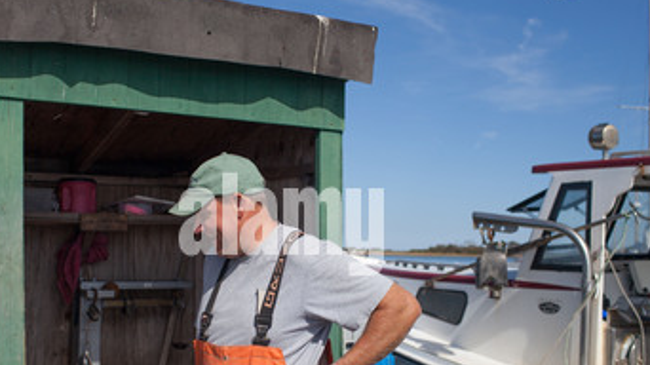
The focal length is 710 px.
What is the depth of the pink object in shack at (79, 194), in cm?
463.3
